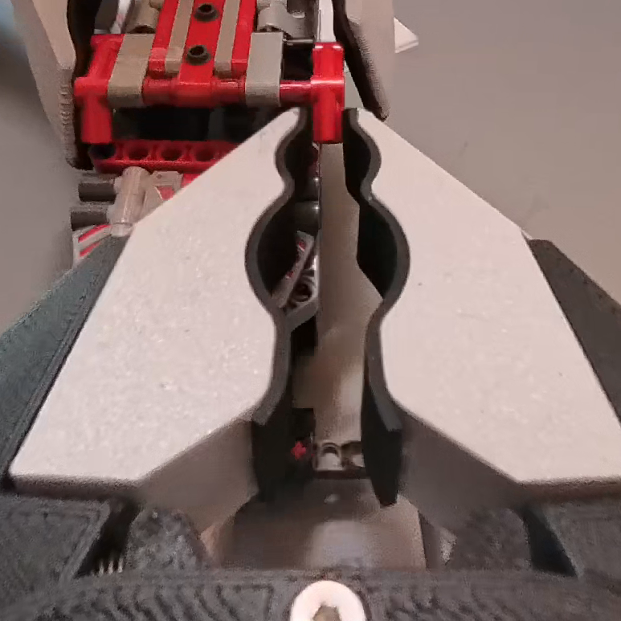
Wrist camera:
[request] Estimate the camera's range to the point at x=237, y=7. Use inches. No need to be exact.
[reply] The point at x=237, y=7 sits about 6 inches away.
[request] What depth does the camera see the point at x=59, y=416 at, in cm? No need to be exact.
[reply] I'd estimate 7 centimeters.
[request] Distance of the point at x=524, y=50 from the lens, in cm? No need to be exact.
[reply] 28 centimeters.
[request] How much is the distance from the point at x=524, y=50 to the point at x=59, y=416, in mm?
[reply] That's roughly 280 millimeters.
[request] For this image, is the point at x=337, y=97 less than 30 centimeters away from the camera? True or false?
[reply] True.
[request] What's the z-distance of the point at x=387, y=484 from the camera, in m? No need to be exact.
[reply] I'd estimate 0.08 meters.
